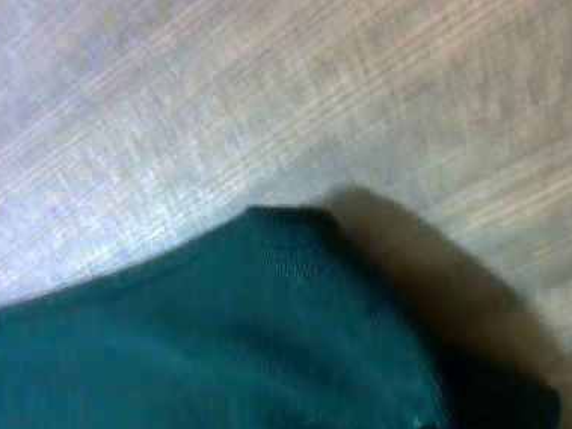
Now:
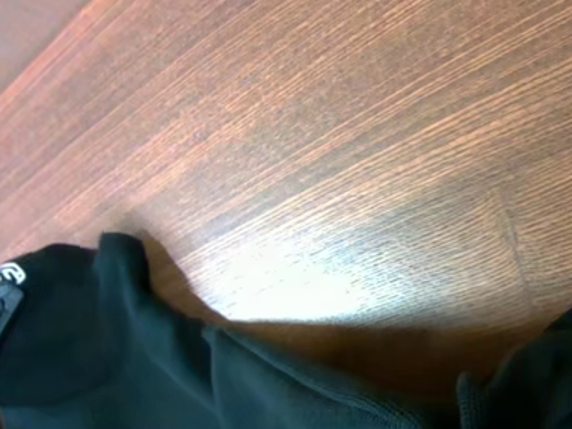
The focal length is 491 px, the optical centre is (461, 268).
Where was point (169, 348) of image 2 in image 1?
out of view
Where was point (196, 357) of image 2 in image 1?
out of view
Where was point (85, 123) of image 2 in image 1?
out of view
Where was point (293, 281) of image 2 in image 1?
out of view
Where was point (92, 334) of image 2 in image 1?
out of view
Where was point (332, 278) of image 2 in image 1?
out of view
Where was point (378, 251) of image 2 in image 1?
out of view
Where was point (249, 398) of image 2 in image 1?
out of view
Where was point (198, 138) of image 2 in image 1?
out of view
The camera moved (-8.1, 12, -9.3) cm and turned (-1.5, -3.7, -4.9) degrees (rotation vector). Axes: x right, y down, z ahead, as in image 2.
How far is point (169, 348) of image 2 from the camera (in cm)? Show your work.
Same point in image 1: out of view, so can't triangulate
Estimated depth ≈ 30.6 cm
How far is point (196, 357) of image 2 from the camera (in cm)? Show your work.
Same point in image 1: out of view, so can't triangulate
Estimated depth ≈ 30.2 cm
